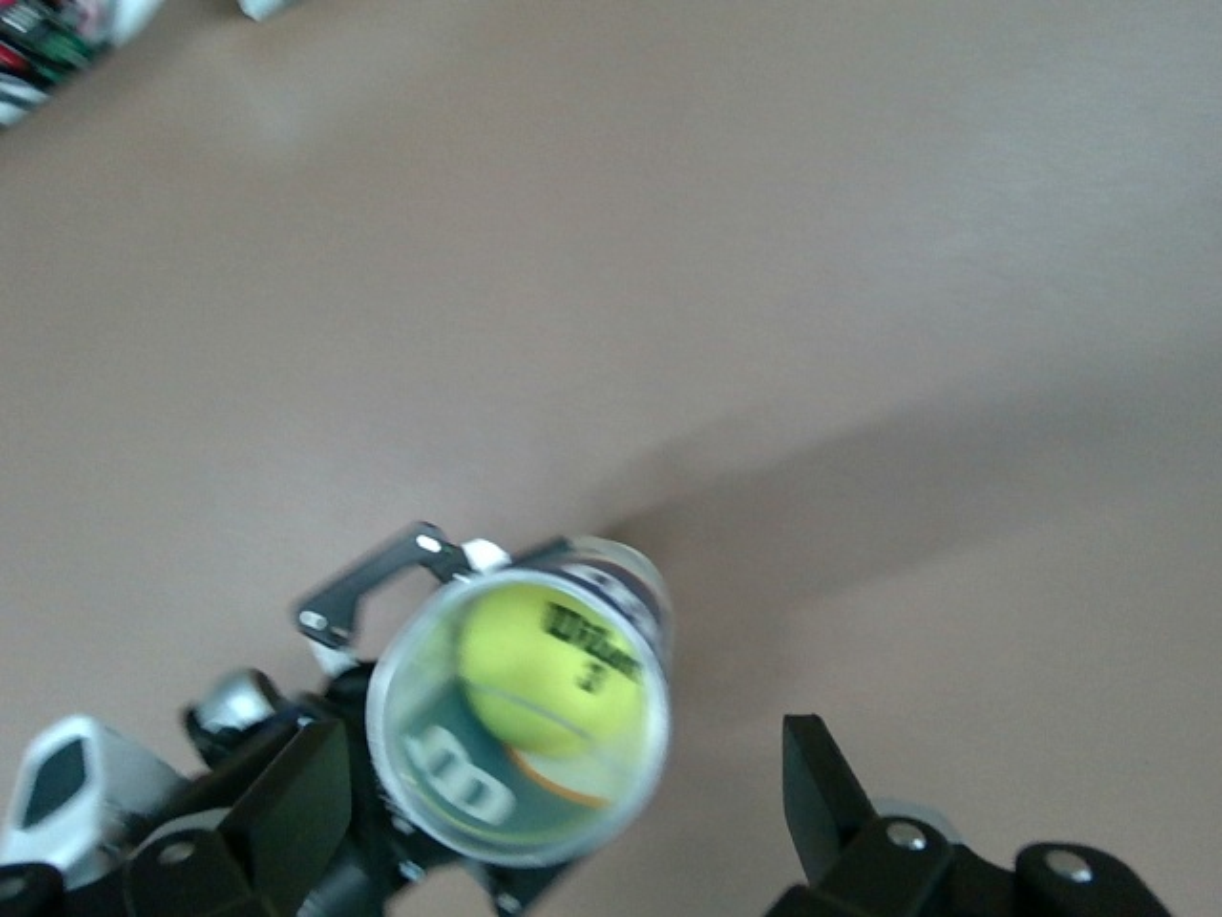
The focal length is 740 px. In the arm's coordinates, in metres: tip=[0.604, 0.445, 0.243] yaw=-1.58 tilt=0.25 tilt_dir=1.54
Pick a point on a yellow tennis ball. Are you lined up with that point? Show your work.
Yellow tennis ball: at (550, 667)
Going straight down, the gripper lands at: (617, 654)
Error right in the image ≈ -0.020 m
Error up in the image ≈ -0.005 m
Image right, in the arm's axes = (cos(yaw), sin(yaw)) = (cos(-1.58), sin(-1.58)) = (-0.009, -1.000)
Image up, in the arm's axes = (-sin(yaw), cos(yaw)) = (1.000, -0.009)
Move = error right × image right + error up × image up = -0.020 × (-0.009, -1.000) + (-0.005) × (1.000, -0.009) = (-0.005, 0.020) m
Goal = tip + move = (0.604, 0.445) + (-0.005, 0.020) = (0.599, 0.465) m
Length of the move = √((-0.005)² + 0.020²) = 0.021 m
Lined up (within 0.02 m)? 0.021 ≥ 0.02, so no
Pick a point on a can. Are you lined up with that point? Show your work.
Can: at (506, 736)
Going straight down, the gripper lands at: (617, 654)
Error right in the image ≈ -0.034 m
Error up in the image ≈ -0.027 m
Image right, in the arm's axes = (cos(yaw), sin(yaw)) = (cos(-1.58), sin(-1.58)) = (-0.009, -1.000)
Image up, in the arm's axes = (-sin(yaw), cos(yaw)) = (1.000, -0.009)
Move = error right × image right + error up × image up = -0.034 × (-0.009, -1.000) + (-0.027) × (1.000, -0.009) = (-0.027, 0.034) m
Goal = tip + move = (0.604, 0.445) + (-0.027, 0.034) = (0.577, 0.479) m
Length of the move = √((-0.027)² + 0.034²) = 0.043 m
Lined up (within 0.02 m)? 0.043 ≥ 0.02, so no
